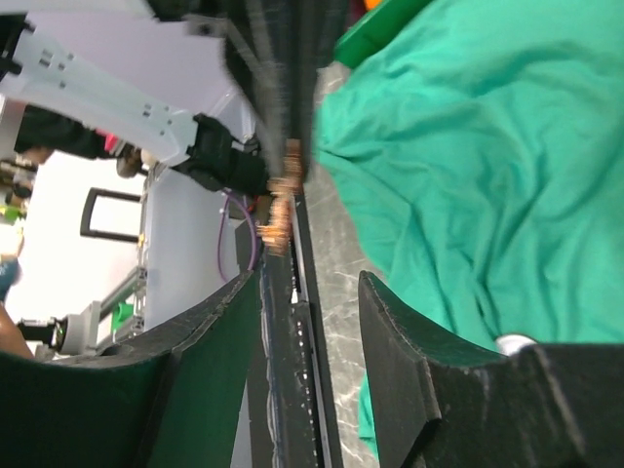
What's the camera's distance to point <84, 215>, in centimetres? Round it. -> 134 cm
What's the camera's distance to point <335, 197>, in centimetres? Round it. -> 49 cm
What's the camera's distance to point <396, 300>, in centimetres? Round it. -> 11 cm
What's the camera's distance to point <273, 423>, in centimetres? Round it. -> 46 cm
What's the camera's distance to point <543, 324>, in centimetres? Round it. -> 28 cm
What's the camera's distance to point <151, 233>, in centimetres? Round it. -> 95 cm
